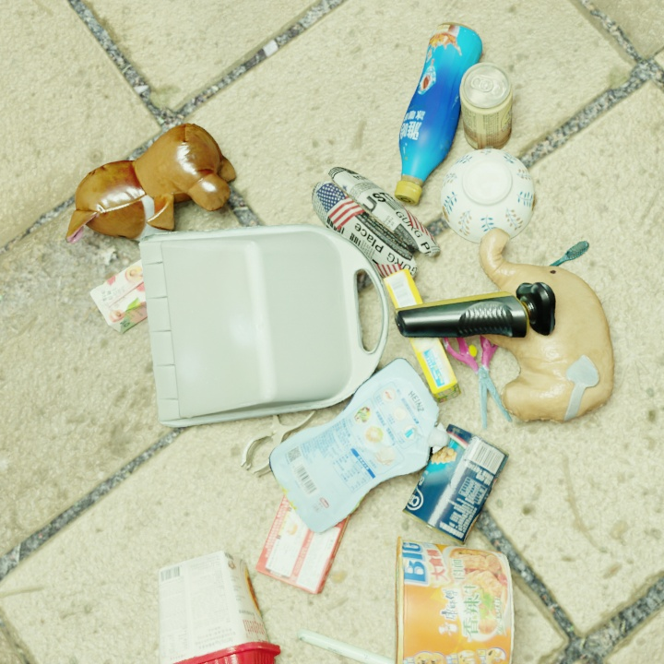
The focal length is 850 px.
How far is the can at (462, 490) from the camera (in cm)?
90.9
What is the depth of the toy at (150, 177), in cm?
100.0
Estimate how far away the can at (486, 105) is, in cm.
97.2
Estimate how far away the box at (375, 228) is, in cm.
99.2
